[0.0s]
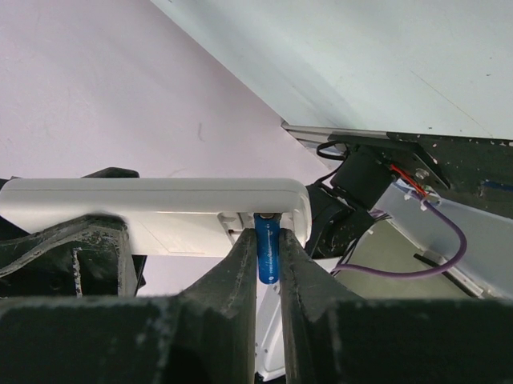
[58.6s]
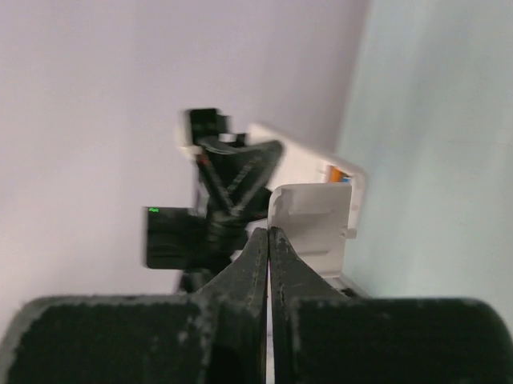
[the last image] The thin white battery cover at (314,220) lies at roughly 14.5 centimetres from the camera.
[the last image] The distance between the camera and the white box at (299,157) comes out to 27.2 centimetres.
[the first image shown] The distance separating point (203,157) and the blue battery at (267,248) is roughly 57.5 centimetres.
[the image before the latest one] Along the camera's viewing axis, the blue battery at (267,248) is 13.1 centimetres out.
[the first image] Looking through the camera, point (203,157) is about 68.9 centimetres away.
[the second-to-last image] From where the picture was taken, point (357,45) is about 25.5 centimetres away.
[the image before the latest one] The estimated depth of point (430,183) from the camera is 37.1 centimetres.
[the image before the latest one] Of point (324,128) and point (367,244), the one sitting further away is point (367,244).
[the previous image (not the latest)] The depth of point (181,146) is 67.5 centimetres.
